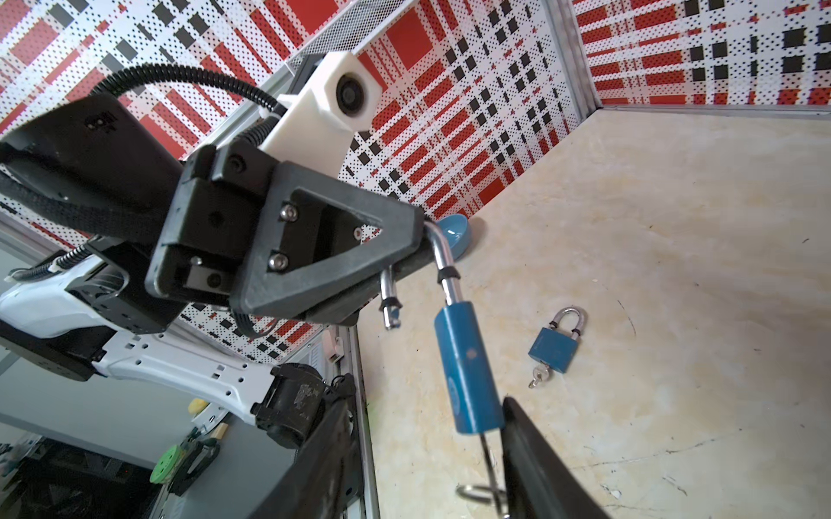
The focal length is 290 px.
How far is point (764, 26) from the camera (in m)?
0.386
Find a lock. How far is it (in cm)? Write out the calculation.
Position in the image: (552, 350)
Opposite edges: (534, 386), (574, 306)
Apparent span = sqrt((574 - 534)^2 + (386 - 306)^2) = 89 px
True span ≈ 11.1 cm
Depth = focal length * true span / apparent span = 290 * 11.1 / 89 = 36.2 cm
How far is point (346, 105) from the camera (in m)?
0.168
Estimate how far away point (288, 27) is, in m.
0.493
